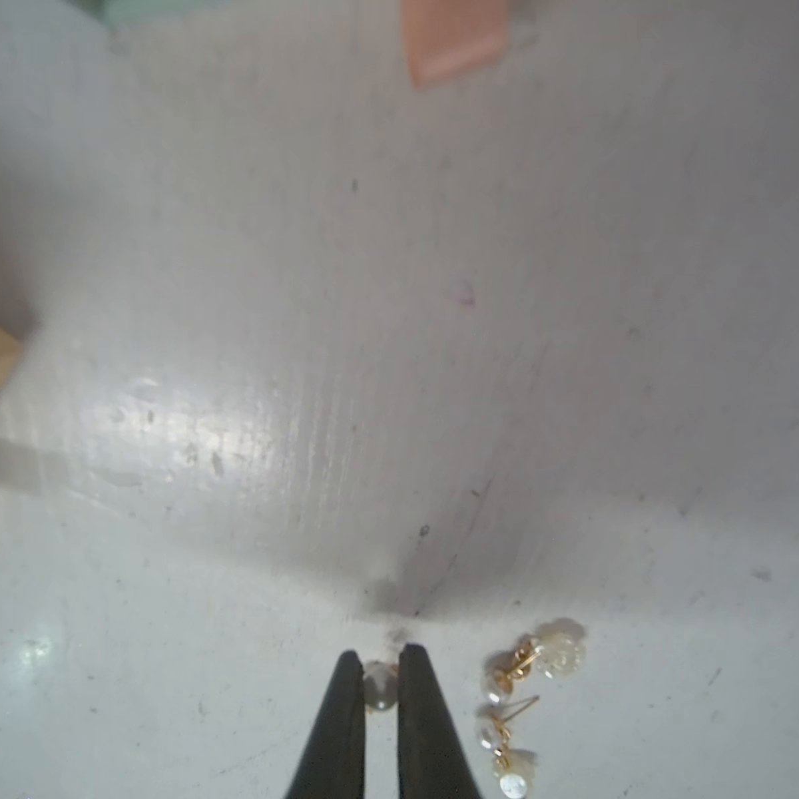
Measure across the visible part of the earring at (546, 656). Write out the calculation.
Physical span ~ 2.5 cm
Endpoints: (483, 683), (582, 641)
Span in pixels = sqrt((582 - 483)**2 + (683 - 641)**2) = 108 px
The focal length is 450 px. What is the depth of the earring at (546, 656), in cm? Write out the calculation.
Depth = focal length * physical span / span in pixels = 450 * 2.5 / 108 = 10.4 cm
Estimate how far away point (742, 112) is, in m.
0.063
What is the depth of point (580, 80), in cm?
6.2
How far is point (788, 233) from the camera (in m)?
0.070
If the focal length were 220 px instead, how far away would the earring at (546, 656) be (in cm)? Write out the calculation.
Depth = focal length * physical span / span in pixels = 220 * 2.5 / 108 = 5.1 cm
